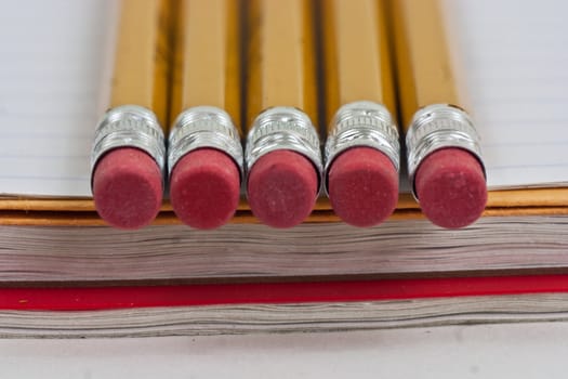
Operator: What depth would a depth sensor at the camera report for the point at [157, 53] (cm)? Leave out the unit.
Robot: 15.2
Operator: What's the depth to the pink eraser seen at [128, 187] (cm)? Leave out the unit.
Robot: 13.8
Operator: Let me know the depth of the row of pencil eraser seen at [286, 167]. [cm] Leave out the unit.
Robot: 13.8
